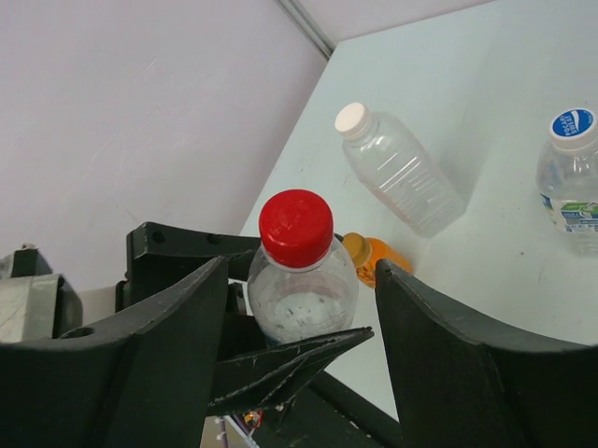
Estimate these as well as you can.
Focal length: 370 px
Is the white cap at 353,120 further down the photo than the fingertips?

no

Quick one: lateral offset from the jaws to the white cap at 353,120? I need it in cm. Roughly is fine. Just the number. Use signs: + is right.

+5

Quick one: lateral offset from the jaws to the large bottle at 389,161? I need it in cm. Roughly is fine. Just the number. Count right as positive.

+10

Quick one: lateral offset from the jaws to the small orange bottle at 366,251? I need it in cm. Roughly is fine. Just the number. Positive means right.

+8

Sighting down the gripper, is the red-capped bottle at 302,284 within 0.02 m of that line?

no

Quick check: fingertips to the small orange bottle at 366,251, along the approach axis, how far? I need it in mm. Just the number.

182

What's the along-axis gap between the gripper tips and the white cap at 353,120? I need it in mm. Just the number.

249

